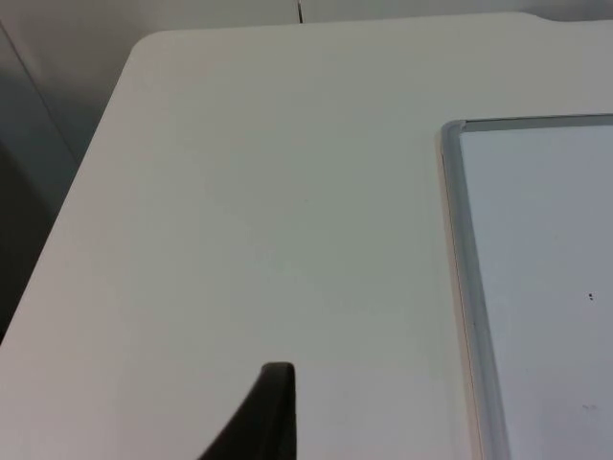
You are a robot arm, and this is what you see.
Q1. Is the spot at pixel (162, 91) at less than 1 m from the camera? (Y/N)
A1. Y

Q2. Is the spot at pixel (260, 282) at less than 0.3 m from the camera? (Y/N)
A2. N

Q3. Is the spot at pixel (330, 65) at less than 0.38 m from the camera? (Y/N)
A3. N

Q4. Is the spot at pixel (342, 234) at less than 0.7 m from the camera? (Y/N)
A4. Y

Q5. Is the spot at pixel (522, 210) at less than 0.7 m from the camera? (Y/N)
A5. Y

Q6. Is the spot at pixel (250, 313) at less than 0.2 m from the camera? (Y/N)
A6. N

